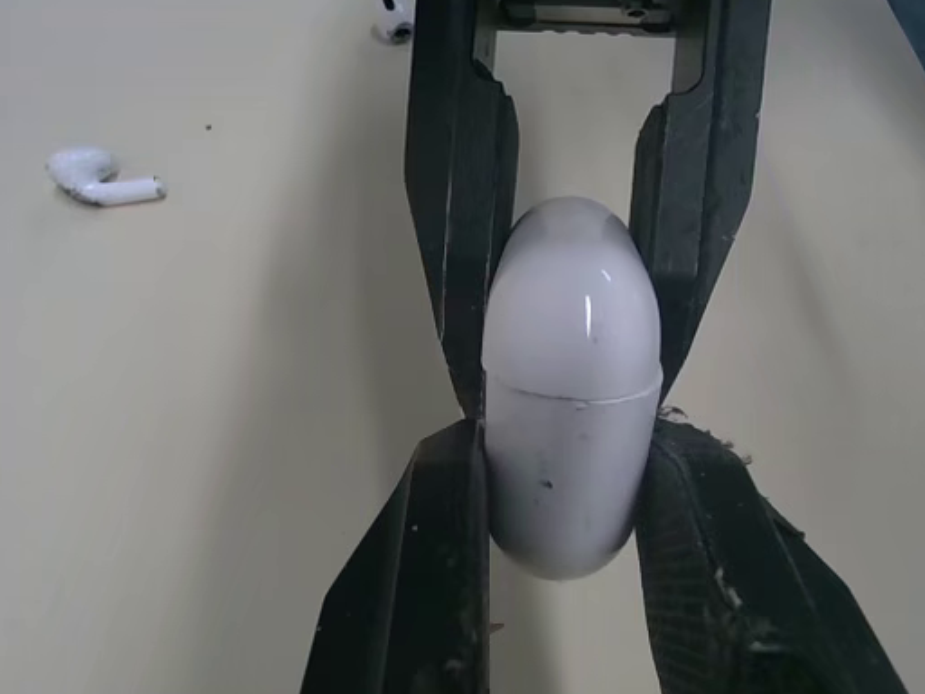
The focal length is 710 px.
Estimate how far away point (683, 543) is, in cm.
6.9
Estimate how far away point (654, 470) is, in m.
0.079
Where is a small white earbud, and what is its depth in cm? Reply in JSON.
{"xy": [105, 179], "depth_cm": 20.6}
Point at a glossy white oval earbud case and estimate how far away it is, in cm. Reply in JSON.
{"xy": [571, 412], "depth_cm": 7.5}
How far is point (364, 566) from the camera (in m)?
0.069
